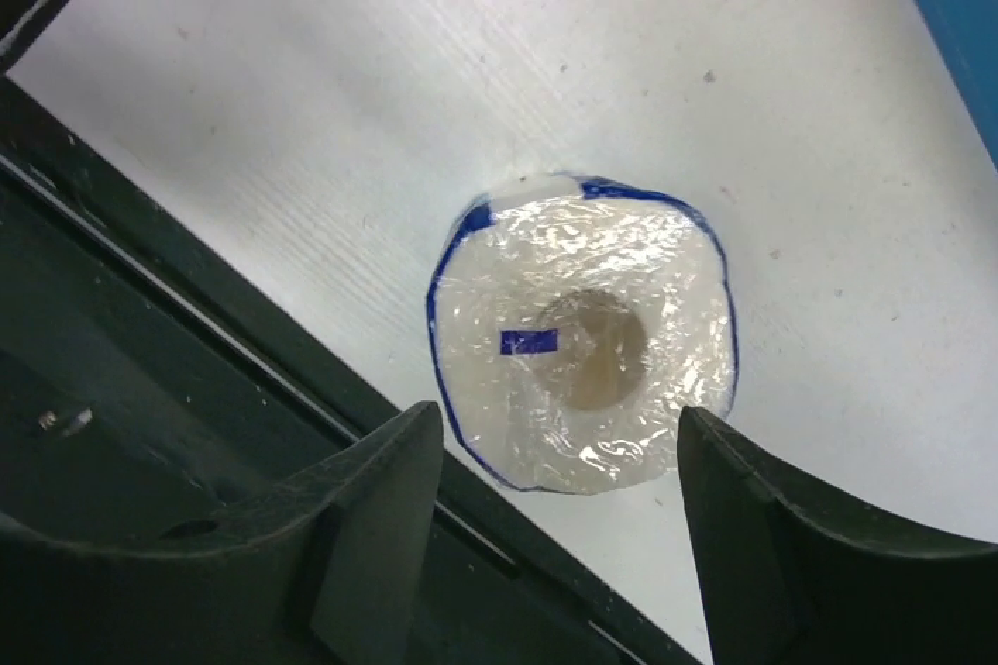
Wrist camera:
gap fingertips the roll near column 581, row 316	51 mm
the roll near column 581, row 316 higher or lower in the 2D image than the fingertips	higher
